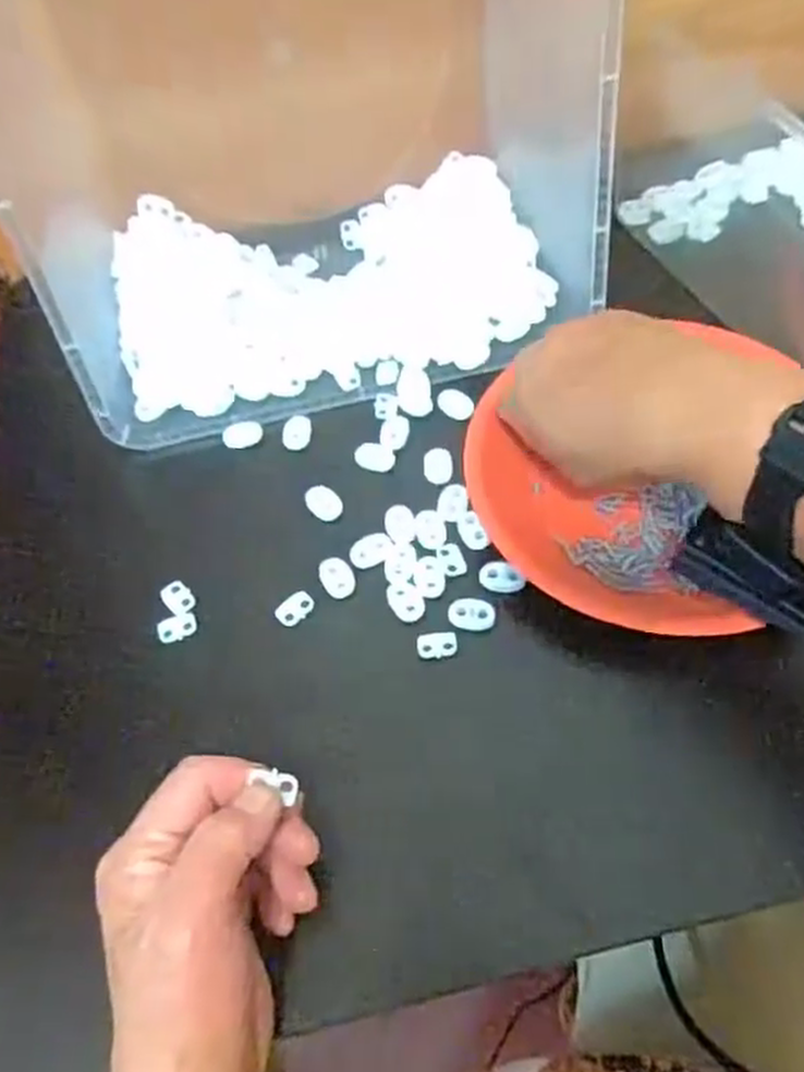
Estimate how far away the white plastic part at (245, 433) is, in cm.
47.6
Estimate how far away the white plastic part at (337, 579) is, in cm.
41.9
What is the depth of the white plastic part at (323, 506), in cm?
44.6
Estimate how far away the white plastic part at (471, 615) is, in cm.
40.2
